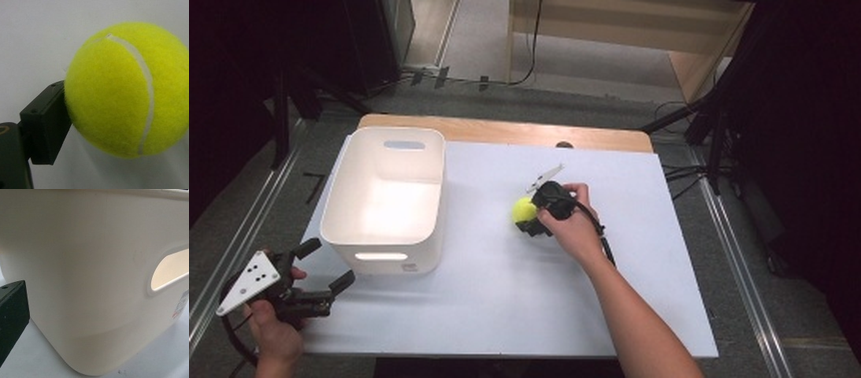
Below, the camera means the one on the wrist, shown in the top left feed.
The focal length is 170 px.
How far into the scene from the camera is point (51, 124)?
0.242ft

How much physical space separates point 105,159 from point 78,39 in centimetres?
9.3

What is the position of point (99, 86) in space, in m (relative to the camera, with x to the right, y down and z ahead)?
(0.002, -0.003, 0.065)

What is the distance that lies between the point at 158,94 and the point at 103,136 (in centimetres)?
2.7

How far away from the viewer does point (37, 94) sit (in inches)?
5.28

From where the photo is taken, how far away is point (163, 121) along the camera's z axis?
6.1 centimetres

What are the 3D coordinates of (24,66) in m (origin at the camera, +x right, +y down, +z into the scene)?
(-0.053, -0.021, 0.141)

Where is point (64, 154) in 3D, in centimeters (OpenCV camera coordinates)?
(-2.0, 4.1, 12.1)

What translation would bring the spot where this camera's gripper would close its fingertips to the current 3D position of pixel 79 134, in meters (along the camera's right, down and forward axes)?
(-0.036, 0.021, 0.013)

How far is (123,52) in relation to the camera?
62mm

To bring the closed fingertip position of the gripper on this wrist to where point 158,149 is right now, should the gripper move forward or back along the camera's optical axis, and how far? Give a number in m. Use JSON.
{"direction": "back", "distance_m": 0.042}

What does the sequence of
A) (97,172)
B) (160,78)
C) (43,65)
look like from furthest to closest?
(43,65) > (97,172) > (160,78)

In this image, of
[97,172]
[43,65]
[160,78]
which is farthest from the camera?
[43,65]

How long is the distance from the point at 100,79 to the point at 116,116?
0.015 metres

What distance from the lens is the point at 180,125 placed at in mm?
64

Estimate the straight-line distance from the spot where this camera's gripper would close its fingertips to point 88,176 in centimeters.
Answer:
5.7

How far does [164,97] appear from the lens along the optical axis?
0.196ft

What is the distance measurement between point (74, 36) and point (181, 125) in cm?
10.9

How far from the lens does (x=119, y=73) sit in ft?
0.202

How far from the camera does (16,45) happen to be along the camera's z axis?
14.6 centimetres

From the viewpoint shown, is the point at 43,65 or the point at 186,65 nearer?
the point at 186,65

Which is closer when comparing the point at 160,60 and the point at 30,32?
the point at 160,60

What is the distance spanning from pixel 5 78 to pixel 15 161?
10.1cm

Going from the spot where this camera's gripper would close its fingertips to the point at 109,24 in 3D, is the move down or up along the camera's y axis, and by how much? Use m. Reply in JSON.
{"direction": "up", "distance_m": 0.064}

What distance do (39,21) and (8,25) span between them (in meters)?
0.026

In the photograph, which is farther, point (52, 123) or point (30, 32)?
point (30, 32)

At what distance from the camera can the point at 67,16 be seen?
0.481ft
